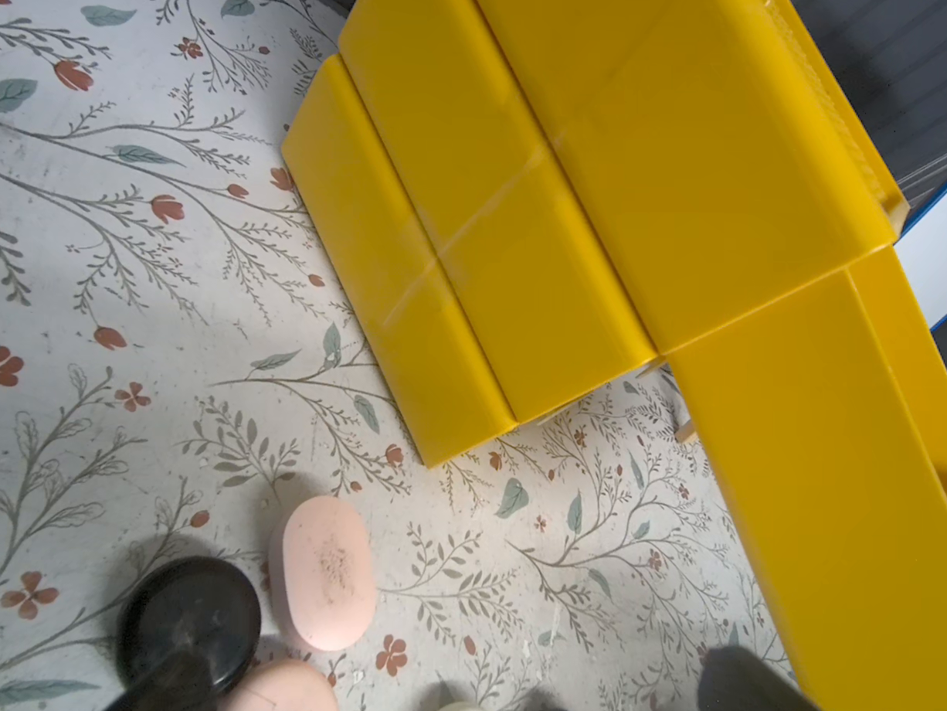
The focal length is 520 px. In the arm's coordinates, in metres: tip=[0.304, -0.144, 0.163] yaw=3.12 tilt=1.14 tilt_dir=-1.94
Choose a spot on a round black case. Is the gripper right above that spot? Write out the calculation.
Round black case: pixel (191, 615)
Going straight down, the gripper lands at: (232, 702)
Offset right in the image ≈ -0.021 m
Offset up in the image ≈ 0.025 m
Image right, in the arm's axes = (cos(yaw), sin(yaw)) = (cos(3.12), sin(3.12)) = (-1.000, 0.022)
Image up, in the arm's axes = (-sin(yaw), cos(yaw)) = (-0.022, -1.000)
Move = offset right × image right + offset up × image up = -0.021 × (-1.000, 0.022) + 0.025 × (-0.022, -1.000) = (0.020, -0.025) m
Goal = tip + move = (0.304, -0.144) + (0.020, -0.025) = (0.324, -0.169) m
Distance to move = √(0.020² + (-0.025)²) = 0.032 m
Lined up (within 0.02 m)? 0.032 ≥ 0.02, so no
